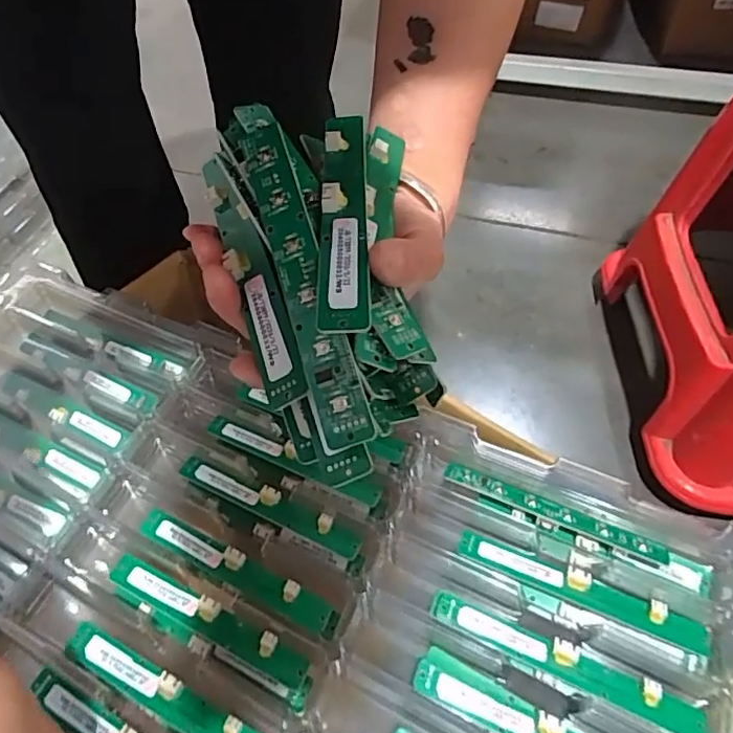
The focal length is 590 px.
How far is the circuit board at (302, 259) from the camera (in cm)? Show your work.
Endpoints: (254, 105), (358, 446)
Real size ≈ 14.2 cm
Size in the image = sqrt((358 - 254)^2 + (446 - 105)^2) = 357 px
Depth = focal length * real size / size in the image = 590 * 14.2 / 357 = 23.5 cm
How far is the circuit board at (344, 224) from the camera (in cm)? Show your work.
Endpoints: (344, 116), (344, 334)
Real size ≈ 9.1 cm
Size in the image = 334 - 116 = 218 px
Depth = focal length * real size / size in the image = 590 * 9.1 / 218 = 24.6 cm
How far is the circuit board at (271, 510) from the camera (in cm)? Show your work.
Endpoints: (184, 463), (362, 550)
Real size ≈ 13.9 cm
Size in the image = sqrt((362 - 184)^2 + (550 - 463)^2) = 198 px
Depth = focal length * real size / size in the image = 590 * 13.9 / 198 = 41.4 cm
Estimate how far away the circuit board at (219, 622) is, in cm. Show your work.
Endpoints: (117, 563), (304, 683)
Real size ≈ 13.8 cm
Size in the image = sqrt((304 - 117)^2 + (683 - 563)^2) = 222 px
Depth = focal length * real size / size in the image = 590 * 13.8 / 222 = 36.7 cm
